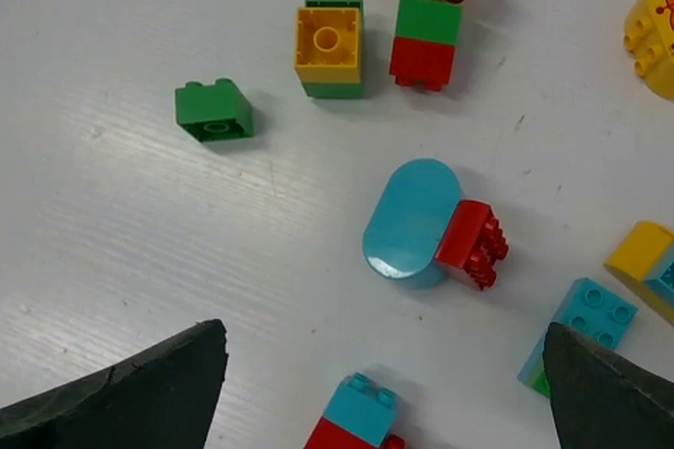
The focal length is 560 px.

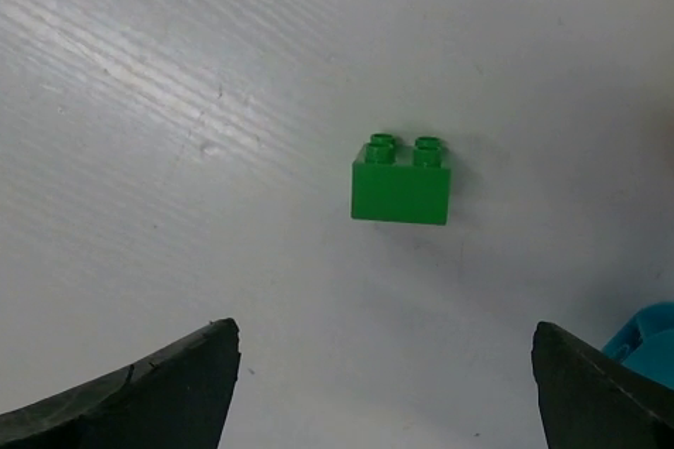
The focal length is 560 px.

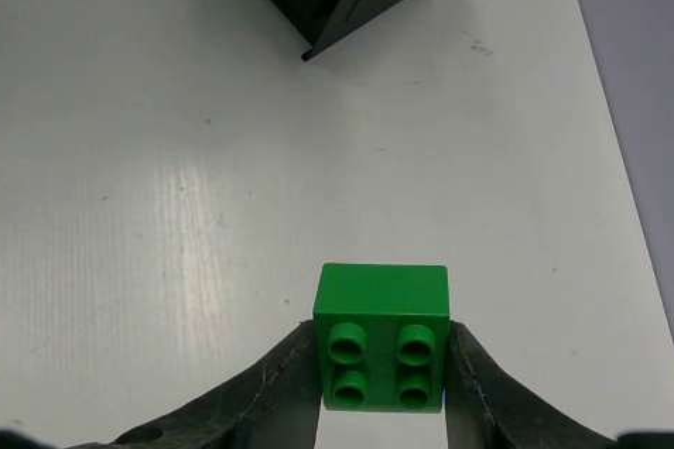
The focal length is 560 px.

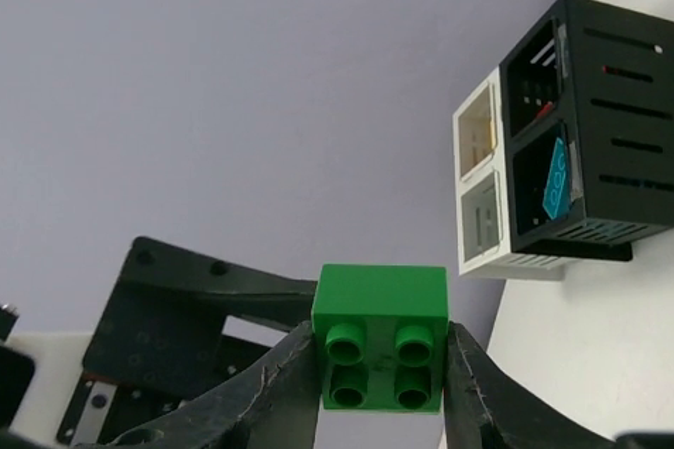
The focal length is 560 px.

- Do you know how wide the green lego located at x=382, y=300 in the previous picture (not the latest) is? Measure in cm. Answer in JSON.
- {"answer_cm": 3.1}
